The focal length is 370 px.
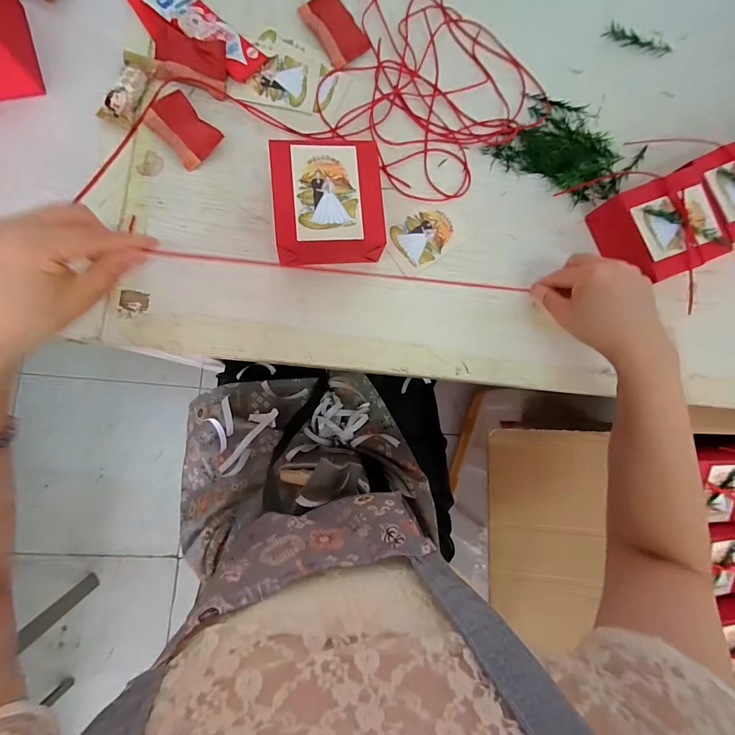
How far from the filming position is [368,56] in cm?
41.3

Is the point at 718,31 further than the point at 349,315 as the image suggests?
Yes

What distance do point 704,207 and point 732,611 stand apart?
59.6 centimetres

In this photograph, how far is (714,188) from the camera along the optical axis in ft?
1.309

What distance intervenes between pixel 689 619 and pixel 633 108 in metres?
0.574

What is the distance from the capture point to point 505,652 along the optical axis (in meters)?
0.207

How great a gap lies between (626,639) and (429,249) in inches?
13.98

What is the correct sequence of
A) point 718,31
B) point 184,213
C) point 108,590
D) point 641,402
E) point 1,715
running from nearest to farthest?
point 1,715, point 641,402, point 184,213, point 718,31, point 108,590

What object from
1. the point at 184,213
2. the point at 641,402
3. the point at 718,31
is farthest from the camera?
the point at 718,31

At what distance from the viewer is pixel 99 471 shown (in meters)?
1.028

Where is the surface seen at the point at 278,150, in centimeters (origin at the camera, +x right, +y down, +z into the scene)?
(-8.1, -19.6, 33.5)

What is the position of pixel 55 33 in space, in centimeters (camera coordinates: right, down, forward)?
(-31.2, -33.4, 37.1)

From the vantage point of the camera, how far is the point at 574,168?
427 millimetres

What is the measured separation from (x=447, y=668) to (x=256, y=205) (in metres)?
0.410

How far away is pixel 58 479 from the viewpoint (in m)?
1.000

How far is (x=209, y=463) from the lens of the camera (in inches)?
21.62

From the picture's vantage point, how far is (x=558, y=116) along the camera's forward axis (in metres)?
0.436

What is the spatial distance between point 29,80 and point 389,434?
554 millimetres

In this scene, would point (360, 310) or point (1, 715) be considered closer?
point (1, 715)

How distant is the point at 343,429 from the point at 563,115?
489mm

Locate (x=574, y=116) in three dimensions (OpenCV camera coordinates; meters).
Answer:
(0.241, -0.292, 0.432)

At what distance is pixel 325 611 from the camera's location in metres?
0.239

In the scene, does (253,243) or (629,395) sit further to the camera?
(253,243)
